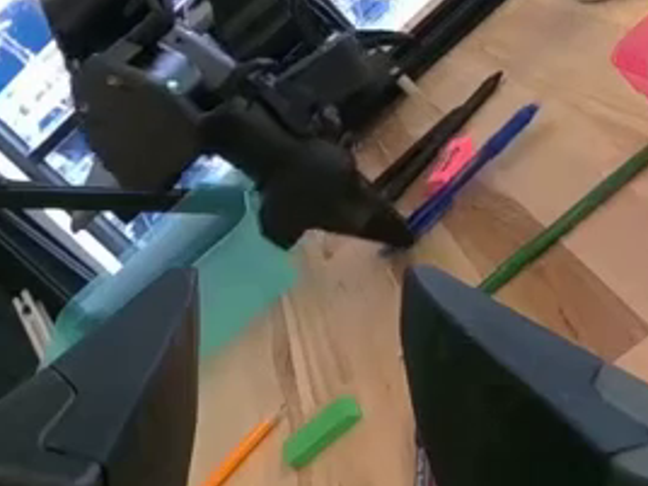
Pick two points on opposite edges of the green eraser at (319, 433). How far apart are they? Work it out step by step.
True size: about 5.1 cm
Endpoints: (287, 461), (356, 401)
Size in the image = sqrt((356 - 287)^2 + (461 - 401)^2) = 91 px
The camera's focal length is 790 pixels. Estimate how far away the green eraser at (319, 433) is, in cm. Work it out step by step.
Distance = focal length * true size / size in the image = 790 * 5.1 / 91 = 44.3 cm
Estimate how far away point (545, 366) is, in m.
0.076
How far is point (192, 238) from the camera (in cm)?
78.1
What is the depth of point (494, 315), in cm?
8.9
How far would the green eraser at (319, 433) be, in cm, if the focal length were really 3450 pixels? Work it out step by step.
Distance = focal length * true size / size in the image = 3450 * 5.1 / 91 = 193.4 cm
